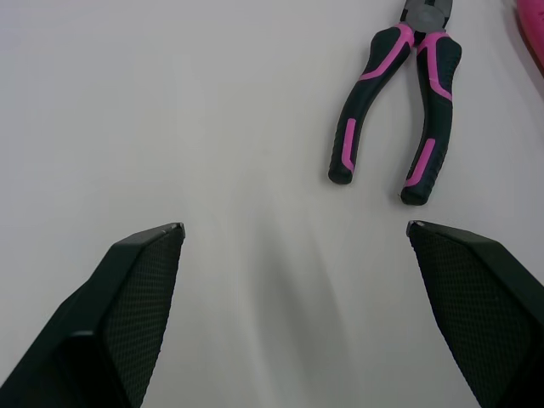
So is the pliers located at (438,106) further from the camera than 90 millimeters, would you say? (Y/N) Y
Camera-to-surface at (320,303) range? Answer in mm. around 155 millimeters
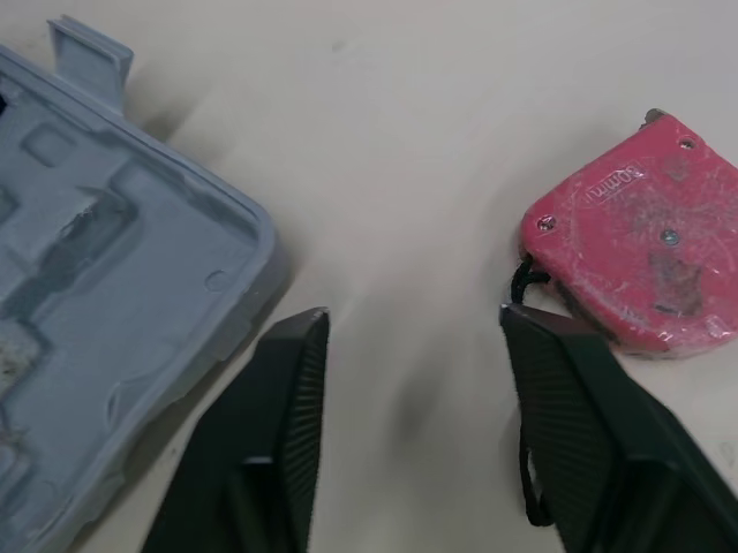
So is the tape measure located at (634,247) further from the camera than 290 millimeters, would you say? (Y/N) N
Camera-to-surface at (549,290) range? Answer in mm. around 138 millimeters
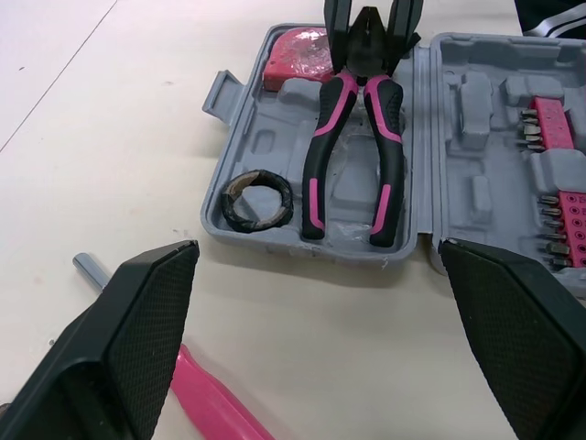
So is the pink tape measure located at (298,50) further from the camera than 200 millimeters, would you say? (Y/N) Y
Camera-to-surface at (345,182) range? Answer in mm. around 226 millimeters
